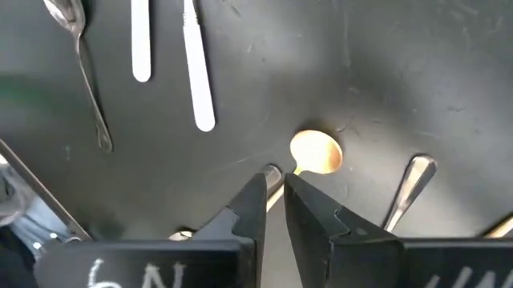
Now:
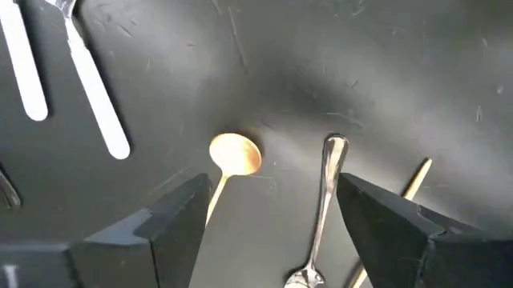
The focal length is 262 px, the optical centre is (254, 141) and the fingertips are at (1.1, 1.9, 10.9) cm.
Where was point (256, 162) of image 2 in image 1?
[335, 164]
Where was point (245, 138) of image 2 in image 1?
[332, 140]
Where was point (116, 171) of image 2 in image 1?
[197, 142]
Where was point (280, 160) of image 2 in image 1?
[357, 167]
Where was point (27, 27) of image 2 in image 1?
out of view
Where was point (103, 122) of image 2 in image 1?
[197, 95]
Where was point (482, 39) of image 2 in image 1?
out of view
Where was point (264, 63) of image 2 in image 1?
[366, 68]
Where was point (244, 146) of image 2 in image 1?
[328, 147]
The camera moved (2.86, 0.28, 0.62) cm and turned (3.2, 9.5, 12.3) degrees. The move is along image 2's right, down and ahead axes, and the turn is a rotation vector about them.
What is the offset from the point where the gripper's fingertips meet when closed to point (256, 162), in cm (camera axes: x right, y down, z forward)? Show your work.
Match in image 1: (335, 164)
Lens distortion: small
Corrected for the turn = (335, 164) rotated by (-3.2, -9.5, -12.3) degrees = (294, 165)
Disparity in x = 294 - 256 = 38 px
Pixels from centre = 294 - 254 = 40 px
Depth = (focal length · move right - pixels from centre · move ahead) / disparity = (262 · 2.86 - 40 · 0.62) / 38 = (749.32 - 24.8) / 38 = 724.52 / 38 = 19.1 cm
Right of the camera = (x - centre x) · depth / focal length = (256 - 254) · 19.1 / 262 = 0.1 cm
Down from the camera = (y - centre y) · depth / focal length = (162 - 141) · 19.1 / 262 = 1.5 cm
From the fingertips = (right, down, depth) - fingertips = (0.1, 1.5, 19.1) - (1.1, 1.9, 10.9) = (-1.0, -0.4, 8.2) cm
Between the fingers? no
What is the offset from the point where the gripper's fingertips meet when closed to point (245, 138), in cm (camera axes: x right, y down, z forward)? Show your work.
Match in image 1: (332, 140)
Lens distortion: small
Corrected for the turn = (332, 140) rotated by (-3.2, -9.5, -12.3) degrees = (286, 143)
Disparity in x = 286 - 245 = 41 px
Pixels from centre = 286 - 254 = 32 px
Depth = (focal length · move right - pixels from centre · move ahead) / disparity = (262 · 2.86 - 32 · 0.62) / 41 = (749.32 - 19.84) / 41 = 729.48 / 41 = 17.8 cm
Right of the camera = (x - centre x) · depth / focal length = (245 - 254) · 17.8 / 262 = -0.6 cm
Down from the camera = (y - centre y) · depth / focal length = (138 - 141) · 17.8 / 262 = -0.2 cm
From the fingertips = (right, down, depth) - fingertips = (-0.6, -0.2, 17.8) - (1.1, 1.9, 10.9) = (-1.7, -2.1, 6.9) cm
Between the fingers? no
